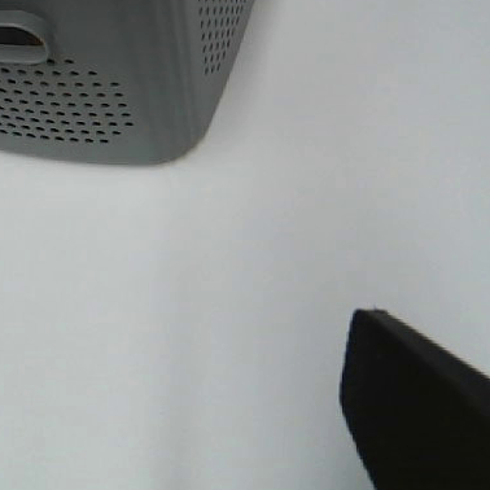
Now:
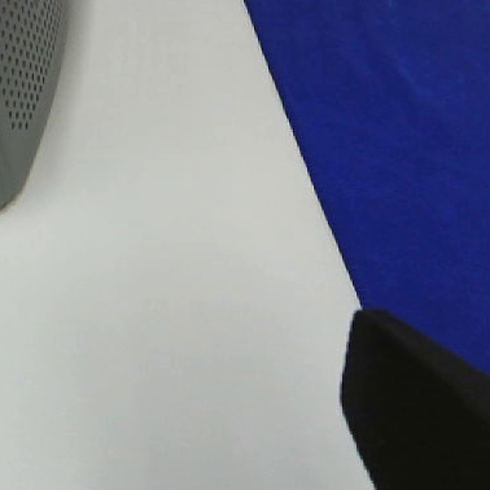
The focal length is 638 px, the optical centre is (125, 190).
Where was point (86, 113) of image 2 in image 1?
[284, 47]
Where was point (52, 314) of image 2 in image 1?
[228, 285]
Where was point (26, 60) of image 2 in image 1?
out of view
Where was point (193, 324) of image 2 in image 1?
hidden
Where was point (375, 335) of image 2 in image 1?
on the gripper
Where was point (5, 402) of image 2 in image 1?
[174, 372]
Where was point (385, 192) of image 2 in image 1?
out of view
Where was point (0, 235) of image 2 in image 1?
[178, 185]
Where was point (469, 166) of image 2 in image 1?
out of view
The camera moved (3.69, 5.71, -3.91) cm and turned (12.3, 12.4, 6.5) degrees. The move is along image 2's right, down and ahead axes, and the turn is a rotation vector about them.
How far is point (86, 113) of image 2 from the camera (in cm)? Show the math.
Same point in image 1: (284, 47)
Lens distortion: small
Corrected for the turn = (284, 47) rotated by (-12.3, -12.4, -6.5) degrees = (132, 180)
Shift in y = 180 - 113 = 67 px
Pixels from centre = 180 - 190 = -10 px
Depth = (focal length · move down - pixels from centre · move ahead) / shift = (638 · 5.71 - (-10) · (-3.91)) / 67 = (3642.98 - 39.1) / 67 = 3603.88 / 67 = 53.8 cm
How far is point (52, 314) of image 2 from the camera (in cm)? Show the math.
Same point in image 1: (228, 285)
Lens distortion: small
Corrected for the turn = (228, 285) rotated by (-12.3, -12.4, -6.5) degrees = (109, 425)
Shift in y = 425 - 314 = 111 px
Pixels from centre = 425 - 190 = 235 px
Depth = (focal length · move down - pixels from centre · move ahead) / shift = (638 · 5.71 - 235 · (-3.91)) / 111 = (3642.98 - (-918.85)) / 111 = 4561.83 / 111 = 41.1 cm
